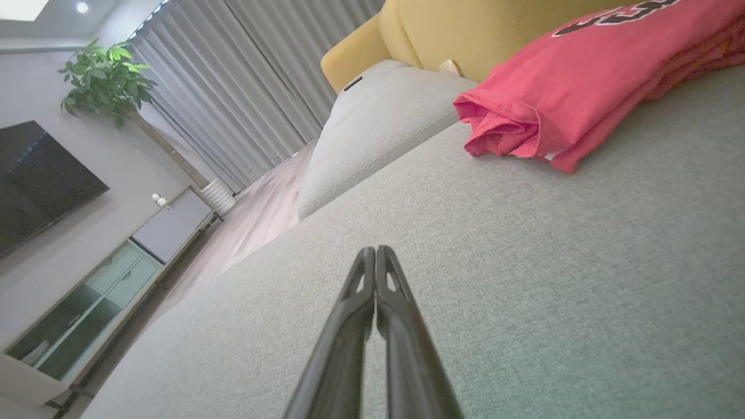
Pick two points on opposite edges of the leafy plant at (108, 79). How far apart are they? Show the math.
True size ≈ 76.7 cm
Endpoints: (71, 114), (131, 60)
Size in the image = √((131 - 71)² + (114 - 60)²) = 81 px
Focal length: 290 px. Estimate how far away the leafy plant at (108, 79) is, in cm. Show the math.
Distance = focal length · true size / size in the image = 290 · 76.7 / 81 = 274.6 cm
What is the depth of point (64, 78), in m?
2.554
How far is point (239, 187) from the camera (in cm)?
412.5
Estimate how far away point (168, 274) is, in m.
2.505
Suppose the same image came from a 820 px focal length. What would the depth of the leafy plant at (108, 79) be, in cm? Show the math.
Distance = focal length · true size / size in the image = 820 · 76.7 / 81 = 776.5 cm
